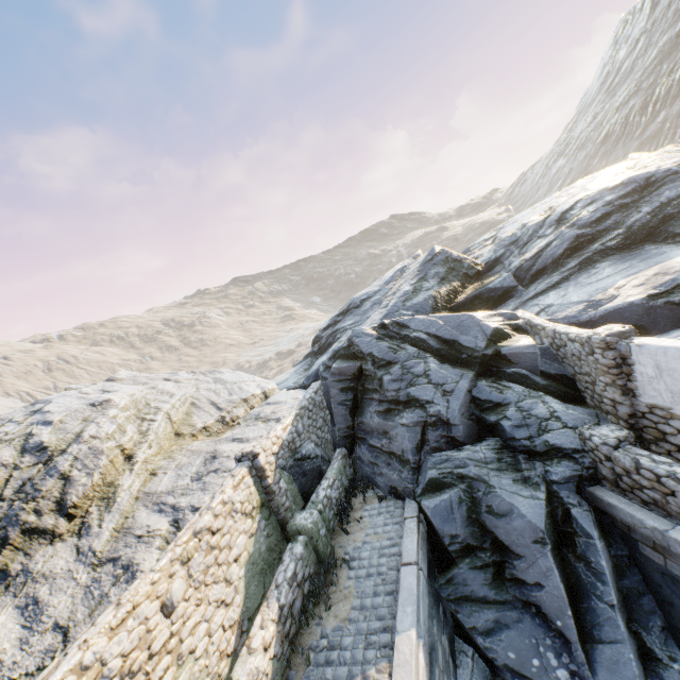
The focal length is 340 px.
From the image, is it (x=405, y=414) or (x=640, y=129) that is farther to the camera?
(x=640, y=129)

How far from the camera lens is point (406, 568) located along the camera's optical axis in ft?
23.7

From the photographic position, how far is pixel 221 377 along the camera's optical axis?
19359 millimetres

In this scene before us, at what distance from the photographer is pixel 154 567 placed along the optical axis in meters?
5.64

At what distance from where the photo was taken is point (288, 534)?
8.40 metres

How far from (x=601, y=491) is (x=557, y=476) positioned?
853 millimetres

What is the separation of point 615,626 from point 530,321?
7.82 metres

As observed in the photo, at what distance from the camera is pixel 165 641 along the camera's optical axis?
530 cm

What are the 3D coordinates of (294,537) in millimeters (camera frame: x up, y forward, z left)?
(-4805, 8289, 1101)

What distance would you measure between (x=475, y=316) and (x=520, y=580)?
714 cm

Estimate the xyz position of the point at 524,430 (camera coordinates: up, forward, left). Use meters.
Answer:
(-2.26, 8.45, -4.58)

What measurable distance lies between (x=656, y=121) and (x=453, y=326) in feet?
311

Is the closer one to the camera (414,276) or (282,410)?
(282,410)

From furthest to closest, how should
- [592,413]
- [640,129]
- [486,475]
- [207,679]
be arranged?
[640,129], [592,413], [486,475], [207,679]

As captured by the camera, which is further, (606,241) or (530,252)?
(530,252)

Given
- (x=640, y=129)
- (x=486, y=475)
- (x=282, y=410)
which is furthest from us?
(x=640, y=129)

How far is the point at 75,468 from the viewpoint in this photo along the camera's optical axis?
1065 cm

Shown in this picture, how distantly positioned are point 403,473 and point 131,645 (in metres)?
6.74

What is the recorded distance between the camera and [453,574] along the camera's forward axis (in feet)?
25.5

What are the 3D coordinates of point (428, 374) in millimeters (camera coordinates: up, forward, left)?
(-1015, 9992, -2607)

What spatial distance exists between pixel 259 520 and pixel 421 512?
4128 mm

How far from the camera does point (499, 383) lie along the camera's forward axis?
31.6 feet

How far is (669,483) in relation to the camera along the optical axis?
6.03 meters
